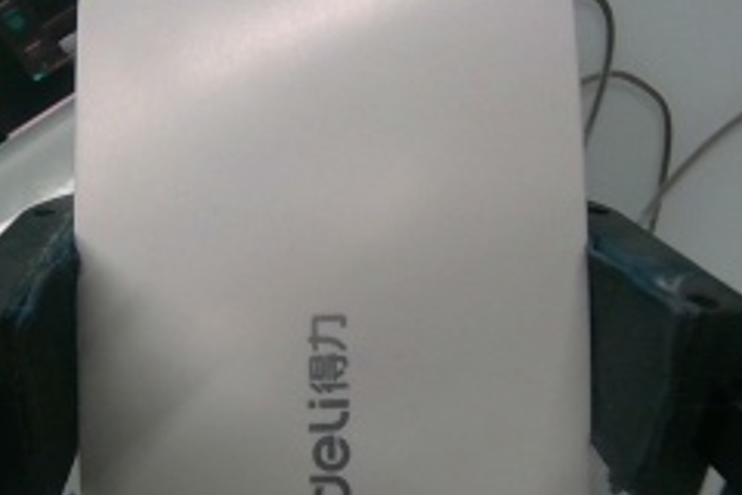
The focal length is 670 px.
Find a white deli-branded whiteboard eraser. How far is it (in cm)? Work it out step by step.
Location: (329, 193)
Edges: (81, 281), (585, 281)
Size in the image = 585 − 81 = 504 px
True size ≈ 7.1 cm
Depth = focal length × true size ÷ size in the image = 670 × 7.1 ÷ 504 = 9.4 cm
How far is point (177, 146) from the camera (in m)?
0.094
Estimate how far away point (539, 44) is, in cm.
9.4
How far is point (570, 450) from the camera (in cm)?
9.3
